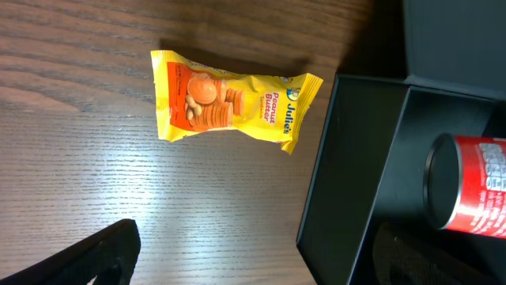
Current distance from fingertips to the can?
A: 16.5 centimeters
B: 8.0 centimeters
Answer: A
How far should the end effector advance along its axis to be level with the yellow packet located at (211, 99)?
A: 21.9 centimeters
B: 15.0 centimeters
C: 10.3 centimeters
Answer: C
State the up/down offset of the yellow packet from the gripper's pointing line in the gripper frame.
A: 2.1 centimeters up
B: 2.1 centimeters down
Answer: A
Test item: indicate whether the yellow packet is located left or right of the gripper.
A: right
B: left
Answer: B
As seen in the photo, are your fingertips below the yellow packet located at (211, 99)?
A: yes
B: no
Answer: A
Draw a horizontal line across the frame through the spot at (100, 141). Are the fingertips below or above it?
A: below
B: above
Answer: A
